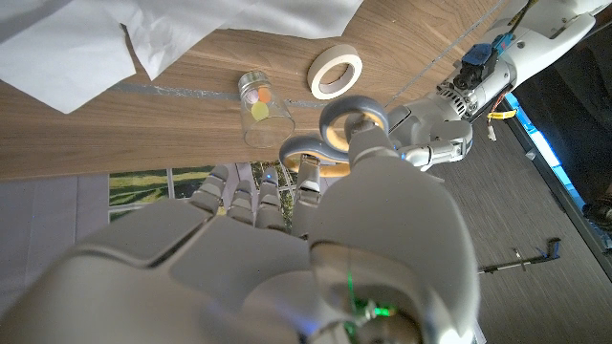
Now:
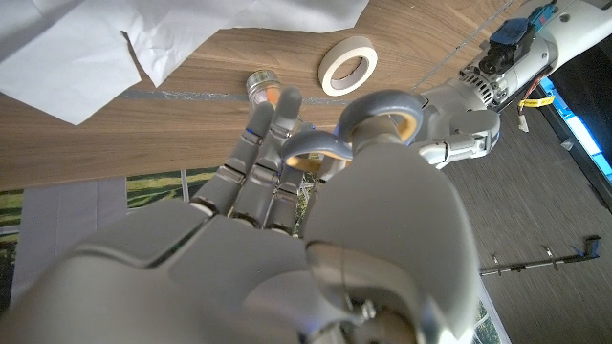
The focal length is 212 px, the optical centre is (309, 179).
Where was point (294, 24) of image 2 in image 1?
[286, 29]
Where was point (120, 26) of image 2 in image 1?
[120, 18]
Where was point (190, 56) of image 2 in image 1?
[186, 53]
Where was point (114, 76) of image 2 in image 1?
[109, 67]
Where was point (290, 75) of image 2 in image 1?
[280, 77]
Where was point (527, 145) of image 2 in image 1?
[496, 154]
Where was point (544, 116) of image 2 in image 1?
[510, 127]
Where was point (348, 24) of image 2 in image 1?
[336, 32]
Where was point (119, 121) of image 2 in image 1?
[107, 114]
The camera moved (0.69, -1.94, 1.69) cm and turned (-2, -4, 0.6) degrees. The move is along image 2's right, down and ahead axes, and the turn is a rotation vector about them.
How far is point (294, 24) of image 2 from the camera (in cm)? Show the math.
In image 1: (286, 29)
Lens distortion: small, but non-square pixels can throw off triangulation
Depth by eye ≈ 30.7 cm
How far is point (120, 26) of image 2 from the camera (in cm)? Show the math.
In image 1: (120, 18)
Lens distortion: small, but non-square pixels can throw off triangulation
Depth by eye ≈ 22.6 cm
